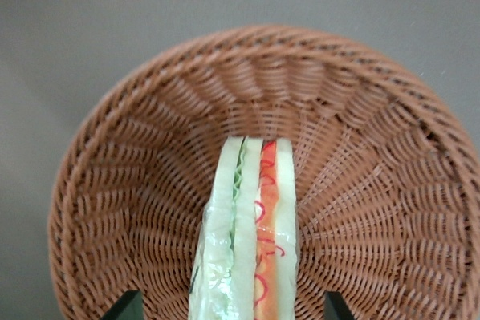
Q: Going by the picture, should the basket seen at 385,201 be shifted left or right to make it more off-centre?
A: right
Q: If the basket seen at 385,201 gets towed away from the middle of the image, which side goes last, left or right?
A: left
